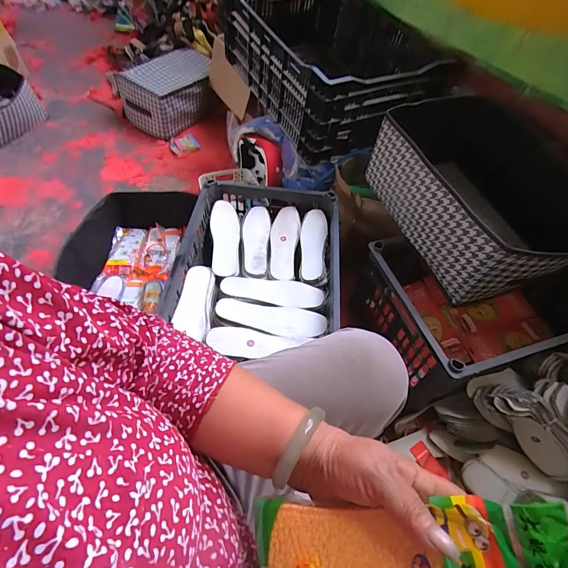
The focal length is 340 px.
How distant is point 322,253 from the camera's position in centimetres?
82.3

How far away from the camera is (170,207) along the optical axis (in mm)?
1026

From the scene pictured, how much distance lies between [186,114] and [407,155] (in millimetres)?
1173

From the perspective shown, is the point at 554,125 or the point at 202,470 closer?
the point at 202,470

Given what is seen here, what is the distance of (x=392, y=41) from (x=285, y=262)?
2.652ft

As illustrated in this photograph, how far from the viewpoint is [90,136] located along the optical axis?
1.619 metres

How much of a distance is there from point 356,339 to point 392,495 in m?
0.207

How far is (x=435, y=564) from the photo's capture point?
0.228m

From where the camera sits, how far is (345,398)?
1.311ft

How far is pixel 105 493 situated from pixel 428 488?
21.4 cm

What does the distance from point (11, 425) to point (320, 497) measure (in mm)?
218

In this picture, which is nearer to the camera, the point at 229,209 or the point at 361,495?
the point at 361,495

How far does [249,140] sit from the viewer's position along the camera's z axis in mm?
1153

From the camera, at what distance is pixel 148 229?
3.556 feet

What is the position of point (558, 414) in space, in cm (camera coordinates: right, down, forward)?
(54.3, 25.8, 68.1)

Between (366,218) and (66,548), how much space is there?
0.867m

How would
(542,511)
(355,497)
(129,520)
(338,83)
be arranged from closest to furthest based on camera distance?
(129,520), (542,511), (355,497), (338,83)

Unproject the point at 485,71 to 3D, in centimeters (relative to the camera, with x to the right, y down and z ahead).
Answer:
(52.8, -55.4, 90.0)

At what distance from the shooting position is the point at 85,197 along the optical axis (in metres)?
1.283

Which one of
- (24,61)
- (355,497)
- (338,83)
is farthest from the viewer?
(24,61)

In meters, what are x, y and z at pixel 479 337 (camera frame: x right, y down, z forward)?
(0.502, 0.138, 0.885)

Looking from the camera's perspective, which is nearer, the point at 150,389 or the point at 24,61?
the point at 150,389

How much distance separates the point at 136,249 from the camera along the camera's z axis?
104.1 centimetres
